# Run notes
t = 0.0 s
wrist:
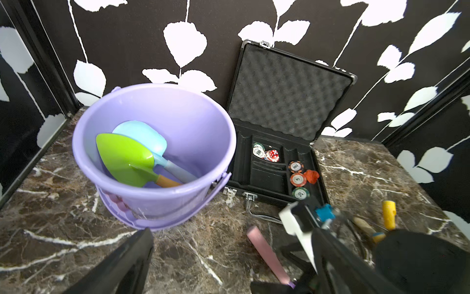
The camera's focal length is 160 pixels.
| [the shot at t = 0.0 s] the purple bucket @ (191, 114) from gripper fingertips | 267 mm. |
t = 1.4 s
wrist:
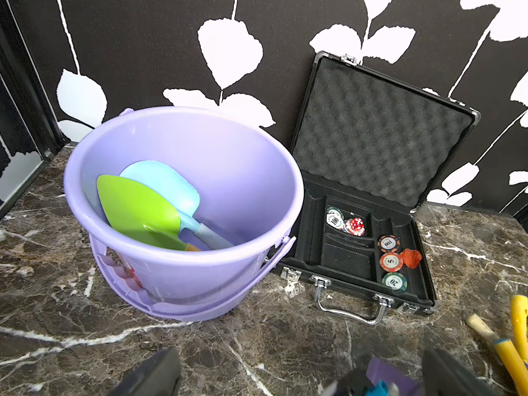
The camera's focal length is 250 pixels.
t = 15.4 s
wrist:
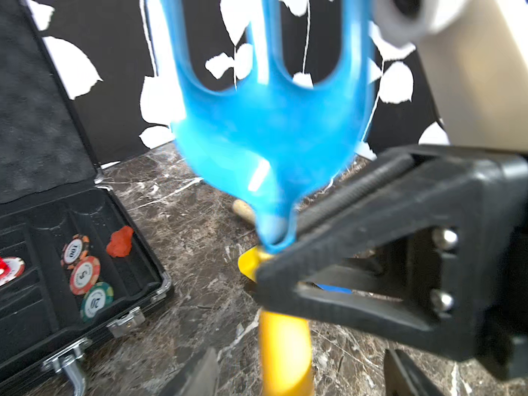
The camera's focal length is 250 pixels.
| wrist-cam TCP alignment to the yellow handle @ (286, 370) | 5 mm to the left and 5 mm down. |
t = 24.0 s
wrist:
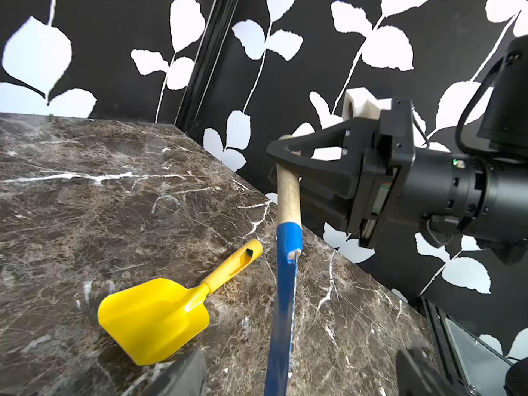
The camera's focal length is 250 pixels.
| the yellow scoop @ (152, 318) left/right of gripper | Left. |
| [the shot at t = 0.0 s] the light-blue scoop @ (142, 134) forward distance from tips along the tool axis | 204 mm. |
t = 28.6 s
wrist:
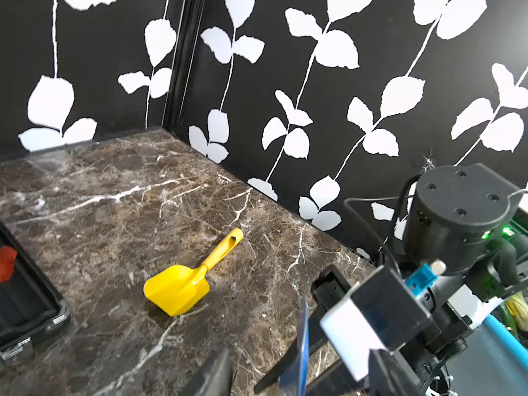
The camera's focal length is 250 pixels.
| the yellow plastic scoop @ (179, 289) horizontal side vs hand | Left. |
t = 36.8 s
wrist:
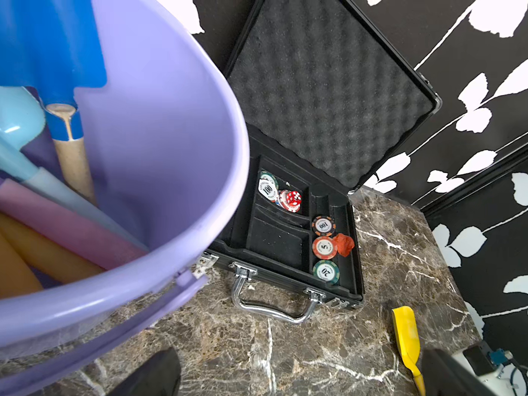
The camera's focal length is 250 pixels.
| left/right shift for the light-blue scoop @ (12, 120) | 182 mm to the left. |
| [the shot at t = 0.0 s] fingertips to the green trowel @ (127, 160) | 243 mm. |
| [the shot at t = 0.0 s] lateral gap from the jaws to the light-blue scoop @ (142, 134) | 156 mm to the left. |
